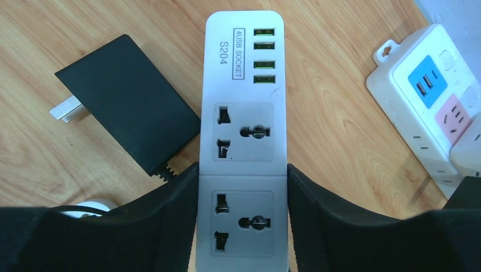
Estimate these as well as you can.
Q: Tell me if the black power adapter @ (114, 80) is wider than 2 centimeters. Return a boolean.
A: True
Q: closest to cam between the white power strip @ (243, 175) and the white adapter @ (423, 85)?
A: The white power strip
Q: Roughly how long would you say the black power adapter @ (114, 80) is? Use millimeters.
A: Approximately 70 millimeters
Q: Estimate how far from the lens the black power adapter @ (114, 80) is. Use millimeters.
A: Approximately 134 millimeters
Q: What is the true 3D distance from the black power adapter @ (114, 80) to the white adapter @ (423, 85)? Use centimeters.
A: Approximately 23 centimeters
